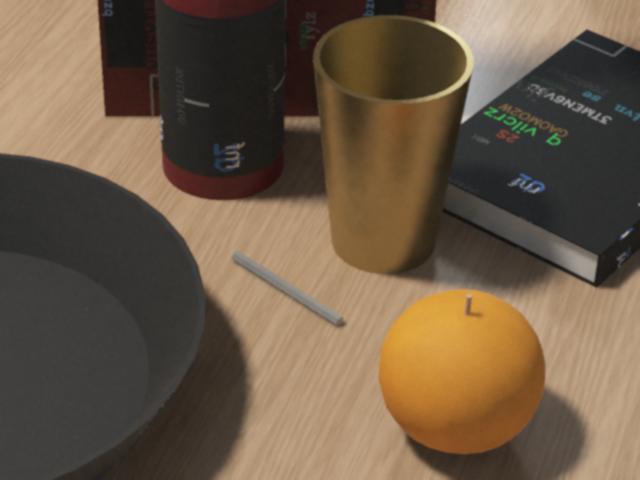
Measure the cup for me, longest side.
A. 6.1 cm B. 12.6 cm
B
Measured side to side, is the cup larger than 20 cm?
A. No B. Yes
A
